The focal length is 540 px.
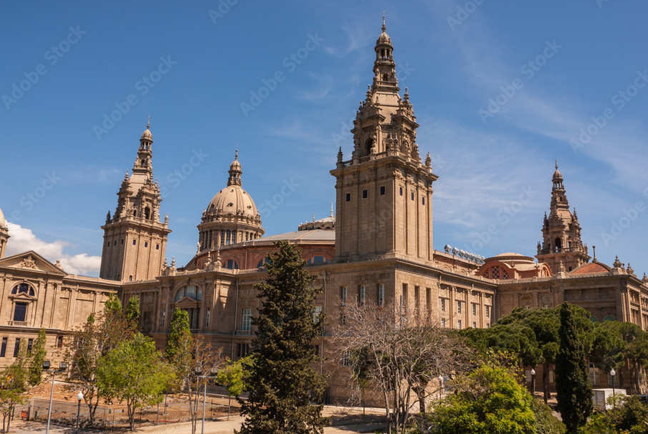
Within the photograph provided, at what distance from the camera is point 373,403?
169ft

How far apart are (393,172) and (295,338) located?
95.9ft

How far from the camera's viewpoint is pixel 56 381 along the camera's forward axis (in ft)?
232

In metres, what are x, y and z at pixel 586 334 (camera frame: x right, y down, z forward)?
(23.64, 10.58, 48.24)

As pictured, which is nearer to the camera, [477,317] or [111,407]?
[111,407]

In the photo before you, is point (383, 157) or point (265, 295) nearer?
point (265, 295)

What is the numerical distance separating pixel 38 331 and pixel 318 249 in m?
41.5

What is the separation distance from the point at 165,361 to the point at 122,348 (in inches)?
490

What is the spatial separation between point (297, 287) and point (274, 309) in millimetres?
1949

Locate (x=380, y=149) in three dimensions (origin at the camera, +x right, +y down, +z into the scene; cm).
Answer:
(621, -743, 5916)

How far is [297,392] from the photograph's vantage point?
2974 cm

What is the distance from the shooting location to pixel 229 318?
6768cm

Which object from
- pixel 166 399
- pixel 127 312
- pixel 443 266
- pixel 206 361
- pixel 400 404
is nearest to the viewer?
pixel 400 404

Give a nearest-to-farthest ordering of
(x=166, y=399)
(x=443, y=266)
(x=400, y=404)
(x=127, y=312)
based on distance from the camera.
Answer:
1. (x=400, y=404)
2. (x=166, y=399)
3. (x=443, y=266)
4. (x=127, y=312)

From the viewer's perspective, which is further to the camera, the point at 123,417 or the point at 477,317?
the point at 477,317

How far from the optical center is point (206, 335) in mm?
64675

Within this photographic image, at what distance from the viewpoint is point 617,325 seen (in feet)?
175

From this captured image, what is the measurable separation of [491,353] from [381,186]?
25639mm

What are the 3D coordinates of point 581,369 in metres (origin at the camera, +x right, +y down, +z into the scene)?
(16.58, 9.82, 34.48)

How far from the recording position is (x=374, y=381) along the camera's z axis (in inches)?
1901

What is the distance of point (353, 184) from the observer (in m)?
59.7

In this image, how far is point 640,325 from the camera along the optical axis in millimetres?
63998

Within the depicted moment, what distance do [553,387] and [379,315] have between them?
110 ft
